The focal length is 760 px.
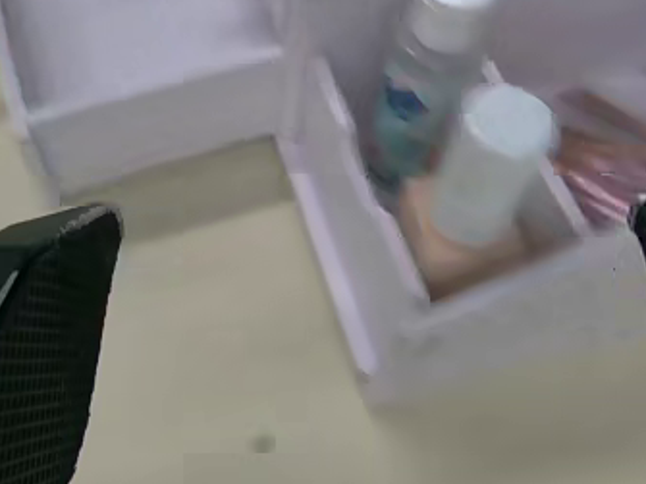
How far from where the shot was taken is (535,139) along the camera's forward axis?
0.184 m

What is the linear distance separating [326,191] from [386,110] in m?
0.040

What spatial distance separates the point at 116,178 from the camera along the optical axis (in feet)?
0.959

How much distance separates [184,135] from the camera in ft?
0.934

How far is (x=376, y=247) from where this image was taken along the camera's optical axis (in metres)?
0.236

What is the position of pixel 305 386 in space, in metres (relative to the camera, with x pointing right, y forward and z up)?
(-0.006, 0.270, -0.050)

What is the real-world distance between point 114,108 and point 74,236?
0.184 metres

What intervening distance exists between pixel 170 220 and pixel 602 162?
17.0 centimetres

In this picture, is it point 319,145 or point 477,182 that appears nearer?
point 477,182

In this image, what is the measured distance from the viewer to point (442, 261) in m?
0.219

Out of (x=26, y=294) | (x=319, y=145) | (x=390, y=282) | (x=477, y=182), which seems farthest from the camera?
(x=319, y=145)

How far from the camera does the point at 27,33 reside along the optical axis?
322mm

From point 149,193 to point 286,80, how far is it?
7.2 cm

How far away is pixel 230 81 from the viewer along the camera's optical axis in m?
0.268

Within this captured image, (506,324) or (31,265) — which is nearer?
(31,265)

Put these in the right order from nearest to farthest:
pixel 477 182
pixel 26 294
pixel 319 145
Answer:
pixel 26 294, pixel 477 182, pixel 319 145

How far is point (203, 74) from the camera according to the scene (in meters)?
0.259

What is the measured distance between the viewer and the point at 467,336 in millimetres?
226

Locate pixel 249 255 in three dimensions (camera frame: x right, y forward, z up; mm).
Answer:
(-28, 291, -5)

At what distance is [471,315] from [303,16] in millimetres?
112

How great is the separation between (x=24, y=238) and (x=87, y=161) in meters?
0.206

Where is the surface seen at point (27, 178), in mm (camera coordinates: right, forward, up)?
(-116, 292, 25)
